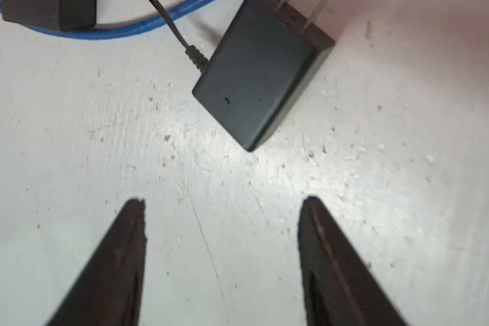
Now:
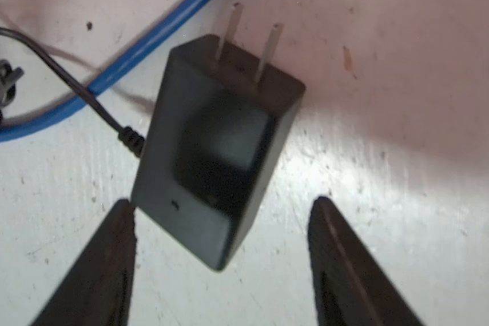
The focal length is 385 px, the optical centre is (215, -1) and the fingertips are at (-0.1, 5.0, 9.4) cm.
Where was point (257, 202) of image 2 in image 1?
[283, 116]
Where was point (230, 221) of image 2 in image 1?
[264, 119]
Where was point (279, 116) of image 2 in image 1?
[318, 52]
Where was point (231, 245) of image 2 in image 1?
[261, 137]
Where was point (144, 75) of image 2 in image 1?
[215, 10]
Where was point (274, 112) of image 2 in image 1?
[316, 48]
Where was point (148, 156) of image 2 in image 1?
[214, 63]
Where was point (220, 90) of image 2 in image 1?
[280, 26]
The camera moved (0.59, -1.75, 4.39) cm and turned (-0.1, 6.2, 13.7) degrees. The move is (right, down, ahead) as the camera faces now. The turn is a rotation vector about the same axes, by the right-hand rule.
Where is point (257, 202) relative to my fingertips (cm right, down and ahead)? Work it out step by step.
Match in image 1: (283, 116)
Lens distortion: small
Corrected for the turn = (283, 116) rotated by (0.1, -6.2, -13.7) degrees = (266, 99)
Shift in y = 99 - 202 = -103 px
Pixels from centre = 99 - (-1) = 100 px
Depth = (focal length × move down - pixels from centre × move ahead) / shift = (385 × (-1.75) - 100 × 4.39) / (-103) = (-673.75 - 439) / (-103) = -1112.75 / (-103) = 10.8 cm
Right of the camera ≈ 1.2 cm
Down from the camera ≈ 5.3 cm
From the fingertips = (right, down, depth) - fingertips = (1.2, 5.3, 10.8) - (-0.1, 5.0, 9.4) = (1.3, 0.3, 1.4) cm
Is that point where the fingertips would close? maybe
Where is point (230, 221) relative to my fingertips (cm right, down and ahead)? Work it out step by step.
Match in image 1: (264, 119)
Lens distortion: small
Corrected for the turn = (264, 119) rotated by (0.1, -6.2, -13.7) degrees = (249, 107)
Shift in y = 107 - 221 = -114 px
Pixels from centre = 107 - (-1) = 108 px
Depth = (focal length × move down - pixels from centre × move ahead) / shift = (385 × (-1.75) - 108 × 4.39) / (-114) = (-673.75 - 474.12) / (-114) = -1147.87 / (-114) = 10.1 cm
Right of the camera ≈ 0.4 cm
Down from the camera ≈ 5.4 cm
From the fingertips = (right, down, depth) - fingertips = (0.4, 5.4, 10.1) - (-0.1, 5.0, 9.4) = (0.5, 0.4, 0.7) cm
Is that point where the fingertips would close? yes
